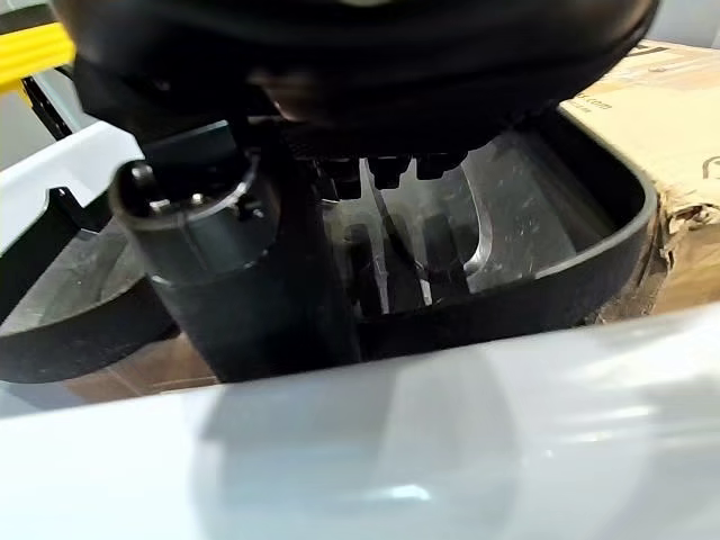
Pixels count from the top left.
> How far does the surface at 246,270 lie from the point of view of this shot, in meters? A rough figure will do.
0.06 meters.
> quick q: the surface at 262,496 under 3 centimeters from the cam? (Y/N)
N.
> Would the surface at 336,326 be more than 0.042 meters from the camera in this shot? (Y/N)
Y.
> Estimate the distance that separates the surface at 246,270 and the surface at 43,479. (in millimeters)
62 millimeters.
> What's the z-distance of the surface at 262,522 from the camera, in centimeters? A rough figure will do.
6 centimeters.
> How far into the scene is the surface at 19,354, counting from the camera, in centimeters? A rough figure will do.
15 centimeters.
